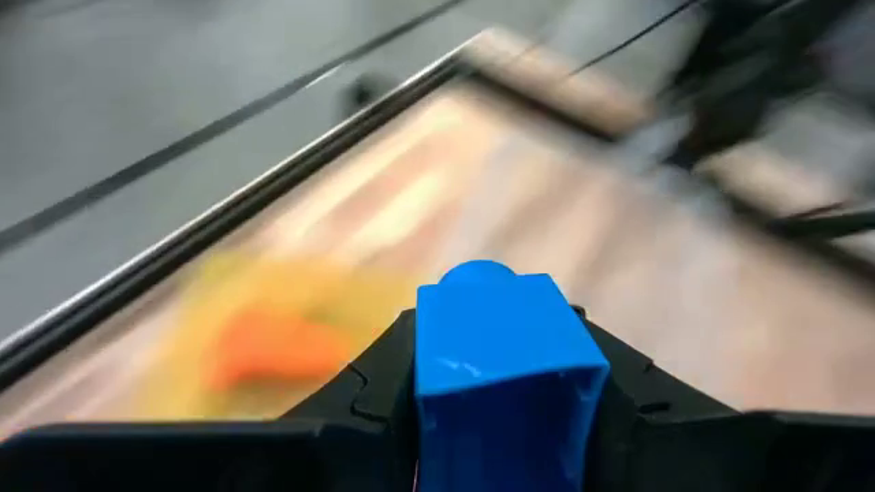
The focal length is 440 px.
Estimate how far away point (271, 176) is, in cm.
51.3
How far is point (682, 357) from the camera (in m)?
0.453
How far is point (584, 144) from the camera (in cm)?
66.4
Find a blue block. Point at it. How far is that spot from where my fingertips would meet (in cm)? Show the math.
Where the fingertips would meet: pixel (482, 327), depth ≈ 11.0 cm
Blue block: pixel (505, 358), depth ≈ 8.2 cm
Forward = object depth - fingertip depth = 8.2 - 11.0 = -2.8 cm
Right of the fingertips ≈ 0.2 cm
Down from the fingertips ≈ 0.1 cm
Distance = sqrt(forward^2 + right^2 + down^2) = sqrt((-2.8)^2 + 0.2^2 + 0.1^2) = 2.8 cm
